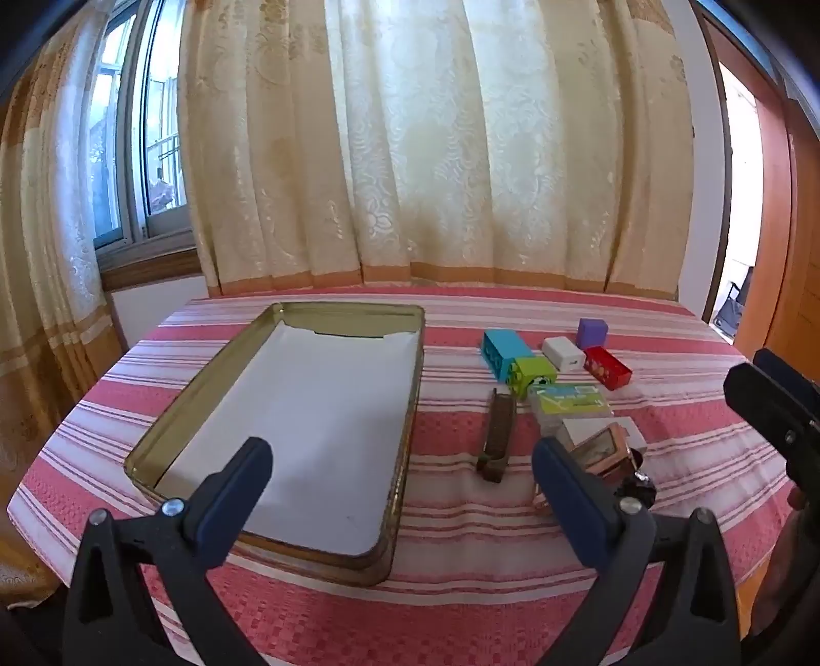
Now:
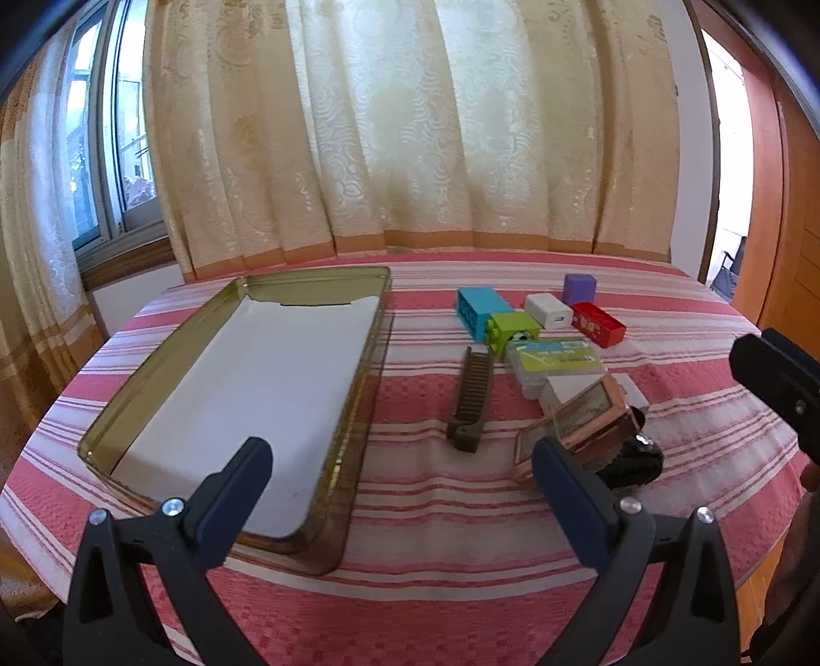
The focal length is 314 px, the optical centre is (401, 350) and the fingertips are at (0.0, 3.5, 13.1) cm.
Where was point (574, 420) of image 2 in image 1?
[584, 460]
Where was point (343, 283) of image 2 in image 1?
[377, 317]
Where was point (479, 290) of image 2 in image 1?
[503, 332]
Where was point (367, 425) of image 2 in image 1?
[408, 456]
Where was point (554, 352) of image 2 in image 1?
[568, 396]
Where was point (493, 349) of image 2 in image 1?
[515, 390]
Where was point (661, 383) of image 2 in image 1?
[660, 424]
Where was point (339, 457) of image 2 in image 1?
[397, 487]
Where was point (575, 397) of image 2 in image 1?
[586, 441]
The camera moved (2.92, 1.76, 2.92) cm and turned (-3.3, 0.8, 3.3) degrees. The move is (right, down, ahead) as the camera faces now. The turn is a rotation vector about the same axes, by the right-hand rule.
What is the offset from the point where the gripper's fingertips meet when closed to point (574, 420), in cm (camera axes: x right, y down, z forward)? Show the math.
Match in image 1: (584, 460)
Lens distortion: too large to triangulate
Depth by eye ≈ 14.7 cm
Right of the camera ≈ 9.3 cm
Down from the camera ≈ 3.8 cm
From the fingertips = (right, down, depth) - fingertips = (9.3, 3.8, 14.7) - (0.0, 3.5, 13.1) = (9.3, 0.3, 1.6) cm
Would closing now pinch that exact spot? no
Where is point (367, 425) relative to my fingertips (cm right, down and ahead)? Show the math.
Match in image 1: (408, 456)
Lens distortion: small
Without the rotation = (408, 456) rotated by (3.3, -0.8, -3.3) degrees = (409, 436)
Parallax in x = 409 - 367 = 42 px
Pixels from centre = 409 - 401 = 8 px
Depth = (focal length · move right - pixels from centre · move ahead) / parallax = (314 · 2.92 - 8 · 2.92) / 42 = (916.88 - 23.36) / 42 = 893.52 / 42 = 21.3 cm
Right of the camera = (x - centre x) · depth / focal length = (367 - 401) · 21.3 / 314 = -2.3 cm
Down from the camera = (y - centre y) · depth / focal length = (425 - 350) · 21.3 / 314 = 5.1 cm
From the fingertips = (right, down, depth) - fingertips = (-2.3, 5.1, 21.3) - (0.0, 3.5, 13.1) = (-2.3, 1.6, 8.2) cm
Would closing now pinch that exact spot? no
